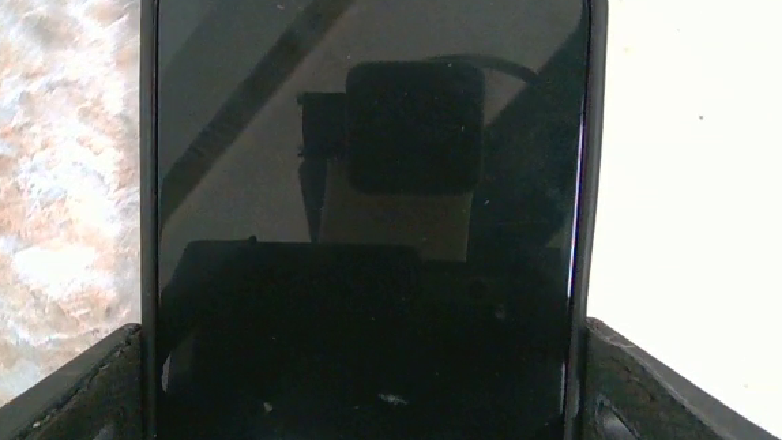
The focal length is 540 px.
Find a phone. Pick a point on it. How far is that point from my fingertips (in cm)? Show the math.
Where the fingertips would meet: pixel (358, 351), depth ~ 9.6 cm
Phone: pixel (367, 220), depth ~ 8.7 cm
Ahead = object depth - fingertip depth = 8.7 - 9.6 = -0.9 cm
Right of the fingertips ~ 0.1 cm
Down from the fingertips ~ -2.4 cm
Distance = sqrt(ahead**2 + right**2 + down**2) = sqrt((-0.9)**2 + 0.1**2 + (-2.4)**2) = 2.6 cm
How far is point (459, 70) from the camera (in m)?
0.084
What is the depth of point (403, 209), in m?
0.086
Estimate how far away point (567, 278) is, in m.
0.087
